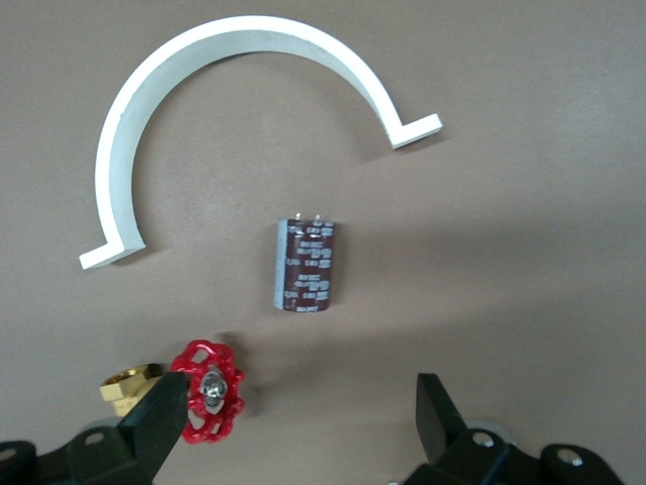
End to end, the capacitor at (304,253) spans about 4.5cm.
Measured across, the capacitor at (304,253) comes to 2.8cm.
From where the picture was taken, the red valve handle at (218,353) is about 20.8cm away.
